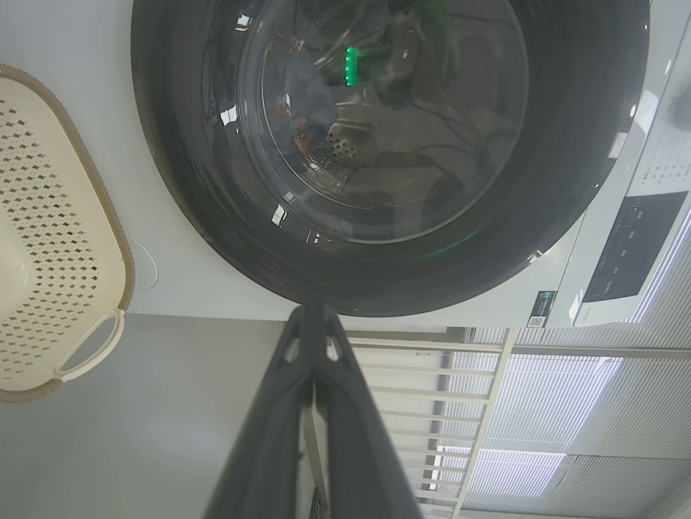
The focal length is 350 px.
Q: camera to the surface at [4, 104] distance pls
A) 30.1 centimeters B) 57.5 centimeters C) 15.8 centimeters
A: A) 30.1 centimeters
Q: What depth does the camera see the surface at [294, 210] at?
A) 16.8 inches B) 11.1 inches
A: A) 16.8 inches
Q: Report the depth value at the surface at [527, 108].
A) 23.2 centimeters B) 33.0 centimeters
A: B) 33.0 centimeters
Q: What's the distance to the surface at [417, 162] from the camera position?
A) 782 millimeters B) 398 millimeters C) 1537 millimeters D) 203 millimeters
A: B) 398 millimeters
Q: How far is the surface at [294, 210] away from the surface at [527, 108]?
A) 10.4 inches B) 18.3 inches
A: A) 10.4 inches
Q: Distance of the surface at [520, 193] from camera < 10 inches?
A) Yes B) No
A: B) No
